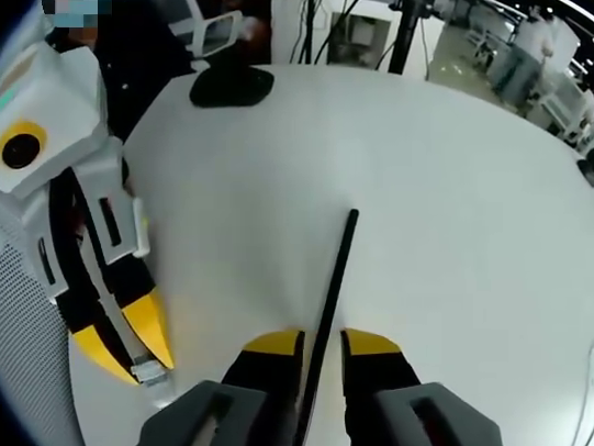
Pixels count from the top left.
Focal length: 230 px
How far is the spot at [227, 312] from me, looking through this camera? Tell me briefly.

12.9cm or so.

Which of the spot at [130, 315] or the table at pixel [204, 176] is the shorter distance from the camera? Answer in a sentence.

It's the spot at [130, 315].

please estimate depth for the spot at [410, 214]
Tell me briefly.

Roughly 16.1cm from the viewpoint.

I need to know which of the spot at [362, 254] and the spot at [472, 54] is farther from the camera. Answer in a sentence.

That would be the spot at [472, 54].

